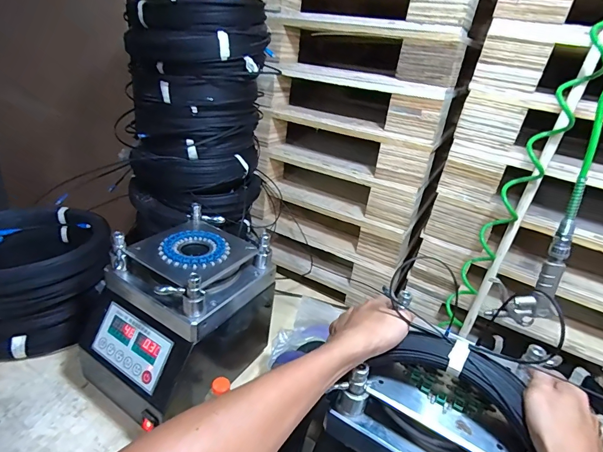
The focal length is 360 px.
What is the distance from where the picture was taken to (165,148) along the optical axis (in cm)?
85.8

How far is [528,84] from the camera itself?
74.9 centimetres

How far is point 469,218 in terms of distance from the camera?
2.852 feet

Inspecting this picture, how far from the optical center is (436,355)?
412mm

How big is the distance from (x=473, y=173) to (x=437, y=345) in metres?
0.546

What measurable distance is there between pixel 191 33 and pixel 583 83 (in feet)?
2.456

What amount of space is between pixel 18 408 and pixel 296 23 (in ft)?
3.439

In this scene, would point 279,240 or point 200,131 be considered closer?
point 200,131

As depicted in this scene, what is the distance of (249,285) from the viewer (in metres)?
0.644

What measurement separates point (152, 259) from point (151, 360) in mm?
161

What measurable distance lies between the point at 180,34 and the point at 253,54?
0.161m

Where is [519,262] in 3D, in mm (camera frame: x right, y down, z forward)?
(518, 87, 878)

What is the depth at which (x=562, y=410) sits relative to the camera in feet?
1.131

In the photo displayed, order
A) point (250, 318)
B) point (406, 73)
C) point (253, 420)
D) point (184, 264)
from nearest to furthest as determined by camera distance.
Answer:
1. point (253, 420)
2. point (184, 264)
3. point (250, 318)
4. point (406, 73)

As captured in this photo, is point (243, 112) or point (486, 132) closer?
point (486, 132)

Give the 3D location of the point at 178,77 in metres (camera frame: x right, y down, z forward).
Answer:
(-0.274, -0.330, 0.802)

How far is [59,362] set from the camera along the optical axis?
70.5cm

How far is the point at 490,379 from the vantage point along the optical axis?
386mm

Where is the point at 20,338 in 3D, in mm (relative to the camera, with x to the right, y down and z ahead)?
(-529, 211, 671)

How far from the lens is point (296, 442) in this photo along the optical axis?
1.428 feet

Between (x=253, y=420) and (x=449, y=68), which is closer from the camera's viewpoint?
(x=253, y=420)

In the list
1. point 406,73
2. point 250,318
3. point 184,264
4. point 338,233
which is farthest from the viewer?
point 338,233

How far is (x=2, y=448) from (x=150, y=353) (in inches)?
10.64
